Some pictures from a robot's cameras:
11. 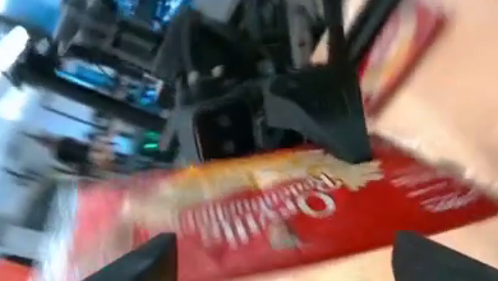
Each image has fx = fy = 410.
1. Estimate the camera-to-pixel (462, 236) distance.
I'd estimate 37.5 centimetres.
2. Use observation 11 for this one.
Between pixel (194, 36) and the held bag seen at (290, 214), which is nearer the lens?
I'd say the held bag seen at (290, 214).
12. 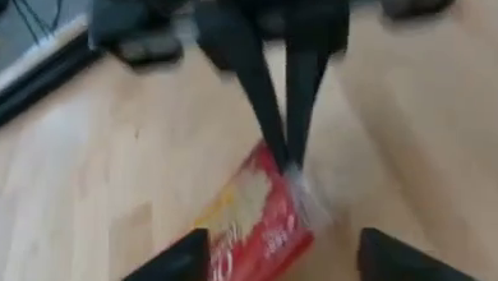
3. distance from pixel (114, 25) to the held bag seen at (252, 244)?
12.5 centimetres or so.
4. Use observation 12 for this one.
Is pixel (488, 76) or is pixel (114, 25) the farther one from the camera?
My answer is pixel (488, 76).
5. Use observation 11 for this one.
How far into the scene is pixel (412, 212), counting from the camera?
The camera is 16.2 centimetres from pixel (412, 212).
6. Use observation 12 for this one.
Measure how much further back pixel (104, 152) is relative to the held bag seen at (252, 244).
Just about 24.3 centimetres.
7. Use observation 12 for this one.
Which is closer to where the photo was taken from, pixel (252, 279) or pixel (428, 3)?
Pixel (252, 279) is the nearer one.
